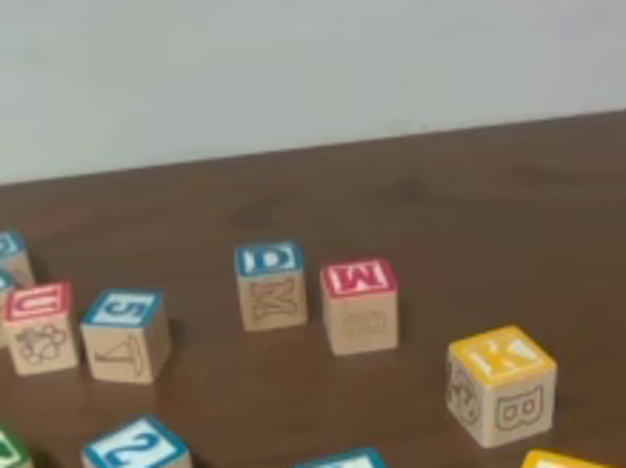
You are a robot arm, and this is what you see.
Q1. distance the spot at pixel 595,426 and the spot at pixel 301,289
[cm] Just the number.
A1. 14.0

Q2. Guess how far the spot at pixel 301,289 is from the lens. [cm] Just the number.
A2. 43.1

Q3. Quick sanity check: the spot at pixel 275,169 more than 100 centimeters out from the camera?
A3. No

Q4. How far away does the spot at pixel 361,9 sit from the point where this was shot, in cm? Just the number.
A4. 59.8

